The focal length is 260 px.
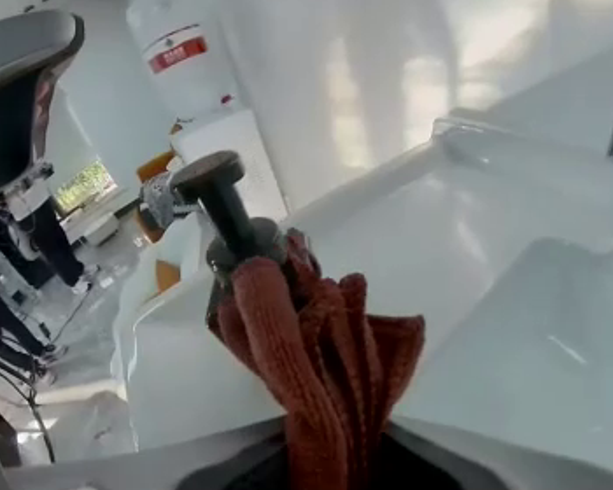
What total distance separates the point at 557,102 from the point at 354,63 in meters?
0.38

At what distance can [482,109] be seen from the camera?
32.1 cm

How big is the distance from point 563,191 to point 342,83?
0.48 meters

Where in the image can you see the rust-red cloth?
[328,354]

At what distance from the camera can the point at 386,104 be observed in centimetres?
47.7

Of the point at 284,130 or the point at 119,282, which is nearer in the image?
the point at 284,130

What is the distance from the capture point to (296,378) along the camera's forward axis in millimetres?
76

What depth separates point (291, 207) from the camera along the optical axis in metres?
1.18

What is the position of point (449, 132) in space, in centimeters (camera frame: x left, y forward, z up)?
(-20.9, 35.5, 17.7)

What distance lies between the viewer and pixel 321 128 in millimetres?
708

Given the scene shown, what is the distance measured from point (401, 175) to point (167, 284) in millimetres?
1241

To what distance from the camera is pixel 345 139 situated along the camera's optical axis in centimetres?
64.3

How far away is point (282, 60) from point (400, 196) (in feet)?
2.02

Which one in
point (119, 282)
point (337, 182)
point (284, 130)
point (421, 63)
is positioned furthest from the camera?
point (119, 282)

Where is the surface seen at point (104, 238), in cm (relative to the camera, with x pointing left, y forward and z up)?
(263.3, 308.3, 14.4)

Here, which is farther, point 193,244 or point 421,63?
point 193,244

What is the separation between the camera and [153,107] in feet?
10.04

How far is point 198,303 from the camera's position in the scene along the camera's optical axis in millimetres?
238
